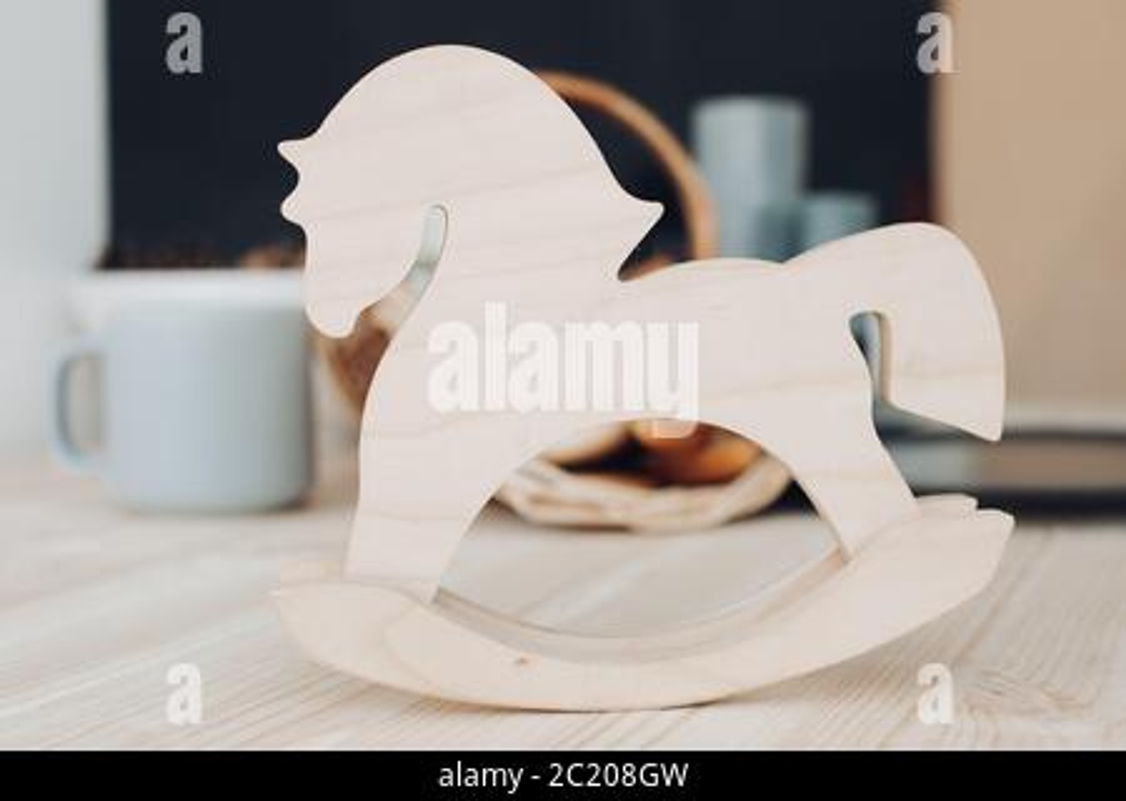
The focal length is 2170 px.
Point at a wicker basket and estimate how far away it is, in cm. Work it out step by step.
Position in the image: (616, 464)
Edges: (556, 73), (616, 524)
Size in pixels = √((616 - 556)² + (524 - 73)²) = 455 px
Actual size ≈ 20.3 cm
Distance from the camera = focal length · actual size / size in pixels = 2170 · 20.3 / 455 = 96.8 cm
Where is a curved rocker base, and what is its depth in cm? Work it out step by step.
Position in the image: (671, 657)
Edges: (321, 662), (987, 581)
Size in pixels = √((987 - 321)² + (662 - 581)²) = 671 px
Actual size ≈ 19.3 cm
Distance from the camera = focal length · actual size / size in pixels = 2170 · 19.3 / 671 = 62.4 cm
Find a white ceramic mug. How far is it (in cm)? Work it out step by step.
Position in the image: (196, 404)
Edges: (53, 401), (309, 406)
Size in pixels = √((309 - 53)² + (406 - 401)²) = 256 px
Actual size ≈ 11.8 cm
Distance from the camera = focal length · actual size / size in pixels = 2170 · 11.8 / 256 = 100.0 cm
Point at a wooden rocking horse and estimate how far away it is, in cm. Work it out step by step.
Position in the image: (566, 276)
Edges: (286, 216), (992, 571)
Size in pixels = √((992 - 286)² + (571 - 216)²) = 790 px
Actual size ≈ 22.5 cm
Distance from the camera = focal length · actual size / size in pixels = 2170 · 22.5 / 790 = 61.8 cm
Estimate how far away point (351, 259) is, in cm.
60.9
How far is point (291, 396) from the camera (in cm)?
102.8
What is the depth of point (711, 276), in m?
0.623
